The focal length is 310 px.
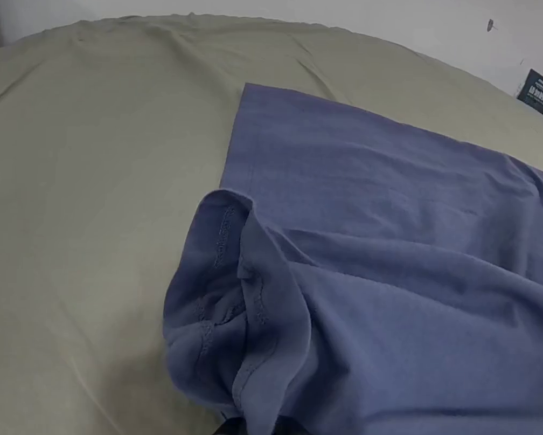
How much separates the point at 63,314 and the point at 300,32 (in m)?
0.657

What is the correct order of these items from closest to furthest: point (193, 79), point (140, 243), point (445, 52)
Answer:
point (140, 243), point (193, 79), point (445, 52)

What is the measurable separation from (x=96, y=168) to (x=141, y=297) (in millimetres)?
118

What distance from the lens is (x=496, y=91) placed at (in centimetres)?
68.0

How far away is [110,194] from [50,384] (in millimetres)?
122

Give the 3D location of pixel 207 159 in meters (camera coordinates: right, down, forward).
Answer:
(-0.045, -0.042, 0.215)

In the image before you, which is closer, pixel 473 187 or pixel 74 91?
pixel 473 187

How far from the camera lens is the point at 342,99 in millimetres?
319

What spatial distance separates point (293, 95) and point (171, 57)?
0.196 meters

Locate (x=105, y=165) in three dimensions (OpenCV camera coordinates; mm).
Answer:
(-119, -43, 204)

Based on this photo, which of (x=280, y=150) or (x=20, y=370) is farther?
(x=280, y=150)

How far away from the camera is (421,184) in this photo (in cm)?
23.4

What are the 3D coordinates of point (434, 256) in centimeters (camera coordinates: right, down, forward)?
(10.6, 2.1, 18.0)

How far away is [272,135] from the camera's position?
0.244 meters

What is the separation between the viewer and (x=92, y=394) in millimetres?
103

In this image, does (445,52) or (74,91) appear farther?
(445,52)

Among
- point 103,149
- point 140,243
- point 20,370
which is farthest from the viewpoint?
point 103,149

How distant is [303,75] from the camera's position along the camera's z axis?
359 millimetres

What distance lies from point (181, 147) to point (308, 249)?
0.403ft

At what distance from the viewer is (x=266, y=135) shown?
0.797ft

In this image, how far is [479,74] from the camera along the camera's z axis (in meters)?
0.830

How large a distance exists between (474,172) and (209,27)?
0.533m

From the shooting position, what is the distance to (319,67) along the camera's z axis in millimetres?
398
